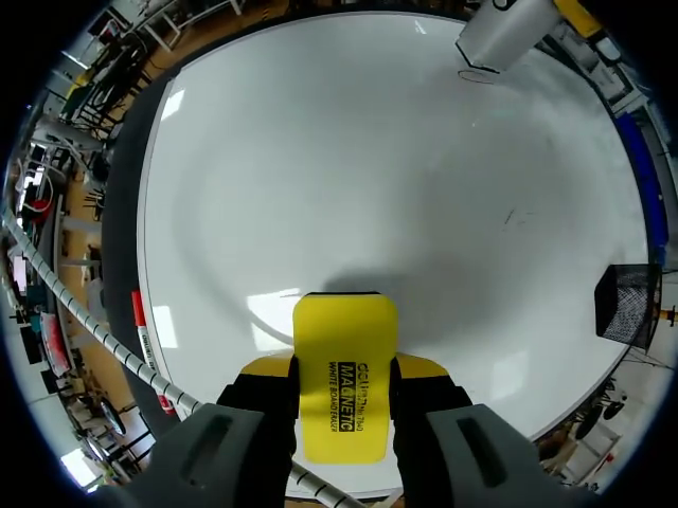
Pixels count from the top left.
the surface at (264,108) distance from viewpoint: 6.1 in.
the surface at (514,286) camera distance: 5.4 in.
depth to the eraser near (341,392): 3.5 in.
the surface at (272,210) depth: 5.9 in.
the surface at (266,306) depth (from camera): 5.8 in.
the surface at (432,121) depth estimate: 5.7 in.
the surface at (348,276) depth estimate: 5.7 in.
